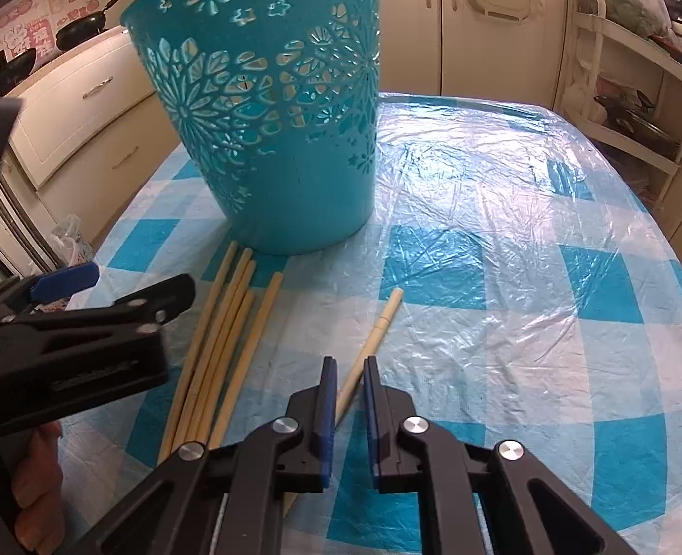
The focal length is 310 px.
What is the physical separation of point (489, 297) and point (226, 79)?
15.4cm

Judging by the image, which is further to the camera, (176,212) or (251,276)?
(176,212)

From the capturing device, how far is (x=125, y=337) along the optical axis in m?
0.078

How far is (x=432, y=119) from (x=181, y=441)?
1.084 ft

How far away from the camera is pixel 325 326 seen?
0.146 meters

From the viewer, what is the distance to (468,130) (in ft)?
0.834

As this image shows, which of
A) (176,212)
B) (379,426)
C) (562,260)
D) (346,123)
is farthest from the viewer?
(176,212)

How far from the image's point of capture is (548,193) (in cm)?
18.8

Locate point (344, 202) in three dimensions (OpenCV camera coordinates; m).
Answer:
(0.002, -0.040, 0.161)

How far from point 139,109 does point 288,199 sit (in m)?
1.277

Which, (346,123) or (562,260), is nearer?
(346,123)

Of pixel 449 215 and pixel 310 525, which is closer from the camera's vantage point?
pixel 310 525

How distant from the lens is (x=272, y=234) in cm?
16.4

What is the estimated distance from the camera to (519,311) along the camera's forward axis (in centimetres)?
13.5

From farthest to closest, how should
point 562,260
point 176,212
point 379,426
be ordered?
point 176,212 → point 562,260 → point 379,426

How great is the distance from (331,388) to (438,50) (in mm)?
974

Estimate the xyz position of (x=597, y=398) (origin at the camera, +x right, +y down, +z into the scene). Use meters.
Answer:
(0.120, 0.055, 0.096)

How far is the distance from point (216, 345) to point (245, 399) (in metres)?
0.033

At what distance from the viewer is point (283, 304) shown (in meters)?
0.157

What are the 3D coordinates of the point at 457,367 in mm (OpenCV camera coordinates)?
(51, 39, 123)

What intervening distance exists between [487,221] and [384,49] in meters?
0.883

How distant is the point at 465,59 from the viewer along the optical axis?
0.680 m

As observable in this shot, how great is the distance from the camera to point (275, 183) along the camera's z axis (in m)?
0.135
